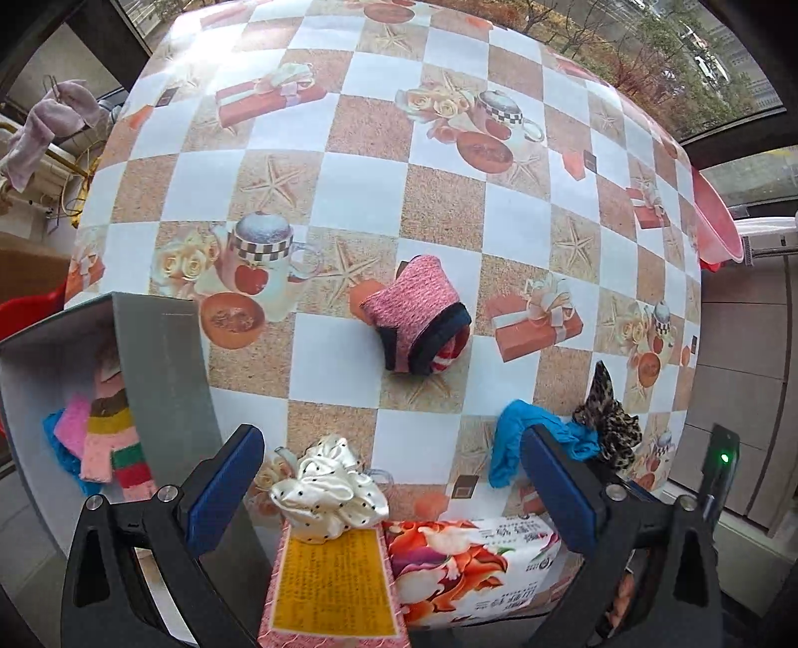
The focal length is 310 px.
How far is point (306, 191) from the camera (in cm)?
19.9
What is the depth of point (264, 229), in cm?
19.7
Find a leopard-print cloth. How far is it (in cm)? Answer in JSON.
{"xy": [605, 418], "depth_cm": 20.8}
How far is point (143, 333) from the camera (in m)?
0.123
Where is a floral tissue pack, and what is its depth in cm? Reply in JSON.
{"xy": [463, 568], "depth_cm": 17.4}
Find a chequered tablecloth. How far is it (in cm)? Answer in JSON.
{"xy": [348, 124], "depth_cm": 19.7}
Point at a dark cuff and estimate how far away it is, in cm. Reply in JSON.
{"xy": [437, 339], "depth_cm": 17.2}
